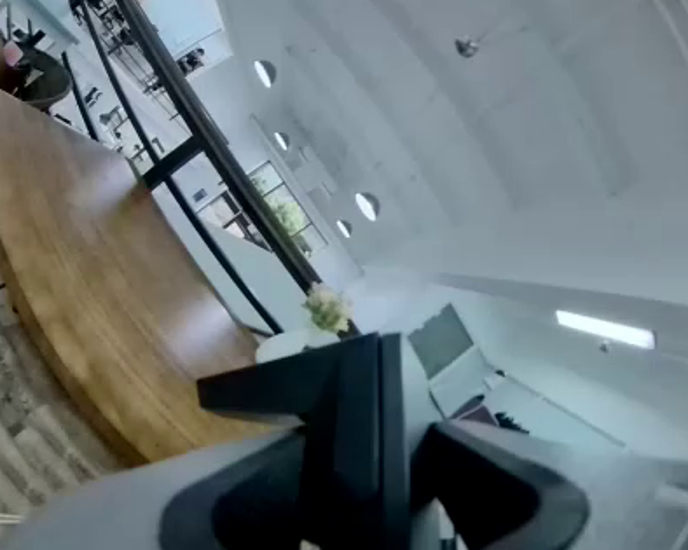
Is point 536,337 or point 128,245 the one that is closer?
point 128,245

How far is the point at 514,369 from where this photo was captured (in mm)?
3697

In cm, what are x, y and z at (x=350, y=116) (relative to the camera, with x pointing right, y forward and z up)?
(10.2, 540.3, 349.7)

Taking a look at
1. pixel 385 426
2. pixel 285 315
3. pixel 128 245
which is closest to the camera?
pixel 385 426

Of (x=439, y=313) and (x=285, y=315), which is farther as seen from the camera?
(x=439, y=313)

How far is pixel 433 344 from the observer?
4.262 metres

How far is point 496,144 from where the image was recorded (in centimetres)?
318.5

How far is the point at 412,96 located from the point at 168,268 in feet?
15.116

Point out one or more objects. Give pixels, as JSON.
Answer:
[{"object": "telephone", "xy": [358, 412]}]

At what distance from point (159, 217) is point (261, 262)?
175.6cm

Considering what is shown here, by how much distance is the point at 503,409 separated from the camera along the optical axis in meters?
3.316

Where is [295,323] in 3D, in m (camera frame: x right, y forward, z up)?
(-0.509, 2.727, -0.511)

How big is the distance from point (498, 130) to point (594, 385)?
3652mm

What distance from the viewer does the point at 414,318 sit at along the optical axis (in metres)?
4.207

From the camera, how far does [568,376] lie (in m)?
2.836

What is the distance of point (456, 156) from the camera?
12.864 feet

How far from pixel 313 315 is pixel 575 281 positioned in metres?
1.890

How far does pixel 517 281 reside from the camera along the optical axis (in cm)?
209.3
